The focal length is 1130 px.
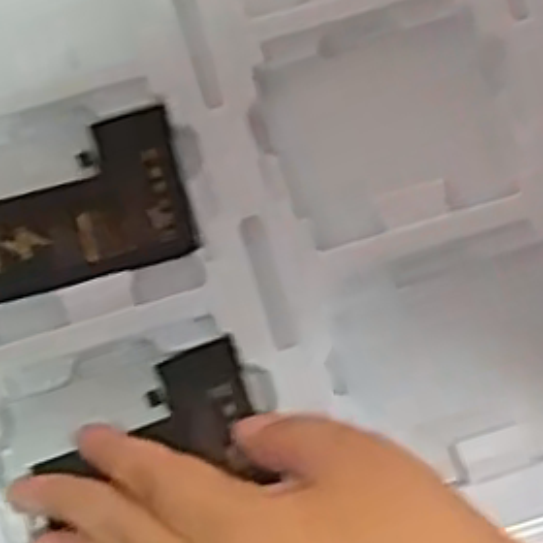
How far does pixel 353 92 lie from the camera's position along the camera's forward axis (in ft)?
1.388

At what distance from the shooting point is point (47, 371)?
15.78 inches

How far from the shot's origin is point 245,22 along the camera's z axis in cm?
42.1

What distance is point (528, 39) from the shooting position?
1.368 feet

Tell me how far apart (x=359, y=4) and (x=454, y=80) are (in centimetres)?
4.6

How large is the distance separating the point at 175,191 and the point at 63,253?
0.154ft

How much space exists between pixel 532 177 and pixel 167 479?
0.171 m

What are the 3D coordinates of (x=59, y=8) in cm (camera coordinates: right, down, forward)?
(-8.1, -10.0, 42.9)

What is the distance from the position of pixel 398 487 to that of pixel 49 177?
18.0 cm

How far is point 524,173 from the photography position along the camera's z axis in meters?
0.409

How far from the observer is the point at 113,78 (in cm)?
42.0

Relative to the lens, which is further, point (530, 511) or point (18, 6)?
point (18, 6)

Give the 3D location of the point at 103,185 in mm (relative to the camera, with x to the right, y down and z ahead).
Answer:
(-62, -32, 418)

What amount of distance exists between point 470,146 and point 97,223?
0.140 m

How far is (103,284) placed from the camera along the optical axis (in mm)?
409

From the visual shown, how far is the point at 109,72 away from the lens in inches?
16.55

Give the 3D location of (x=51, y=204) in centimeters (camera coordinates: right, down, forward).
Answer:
(-8.1, -2.5, 41.7)

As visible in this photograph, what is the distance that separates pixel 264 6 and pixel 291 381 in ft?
0.462

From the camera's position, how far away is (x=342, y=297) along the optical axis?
40.5cm
